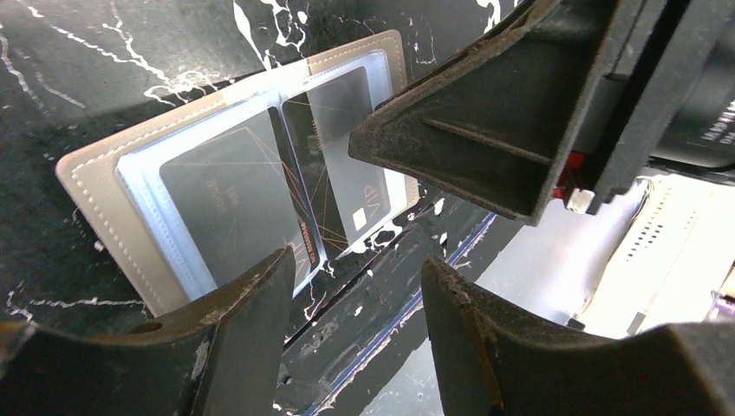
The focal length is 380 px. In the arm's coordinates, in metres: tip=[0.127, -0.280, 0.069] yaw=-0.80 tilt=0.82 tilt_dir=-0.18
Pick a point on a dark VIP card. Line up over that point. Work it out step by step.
Dark VIP card: pixel (233, 186)
Where the gripper would land: (293, 218)
Offset right in the image ≈ -0.028 m
Offset up in the image ≈ 0.024 m
Image right, in the arm's axes = (cos(yaw), sin(yaw)) = (cos(-0.80), sin(-0.80)) = (0.697, -0.717)
Image up, in the arm's axes = (-sin(yaw), cos(yaw)) = (0.717, 0.697)
Move = offset right · image right + offset up · image up = -0.028 · (0.697, -0.717) + 0.024 · (0.717, 0.697) = (-0.002, 0.037) m
Goal = tip + move = (0.127, -0.280) + (-0.002, 0.037) = (0.125, -0.243) m
Length of the move = √((-0.002)² + 0.037²) = 0.037 m
Lined up before moving (within 0.02 m)? 0.037 ≥ 0.02, so no
